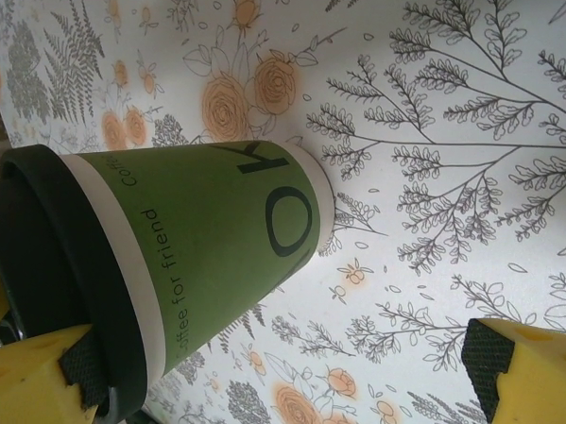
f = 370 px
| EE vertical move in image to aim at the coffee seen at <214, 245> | up |
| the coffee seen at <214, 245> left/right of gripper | left |
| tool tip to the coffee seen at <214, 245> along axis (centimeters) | 2.7 |
